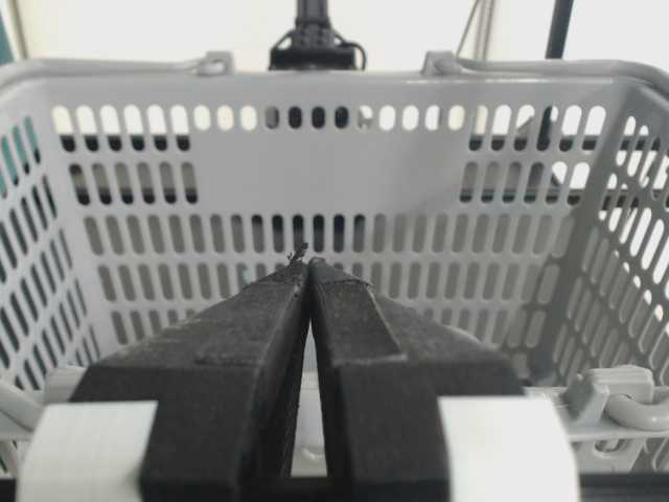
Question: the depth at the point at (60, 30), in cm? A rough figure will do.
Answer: 128 cm

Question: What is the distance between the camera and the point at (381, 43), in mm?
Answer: 1313 mm

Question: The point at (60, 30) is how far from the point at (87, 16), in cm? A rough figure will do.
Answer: 6 cm

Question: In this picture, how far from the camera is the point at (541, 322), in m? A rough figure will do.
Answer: 0.55 m

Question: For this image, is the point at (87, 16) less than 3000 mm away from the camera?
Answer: yep

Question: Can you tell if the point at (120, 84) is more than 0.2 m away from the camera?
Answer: yep

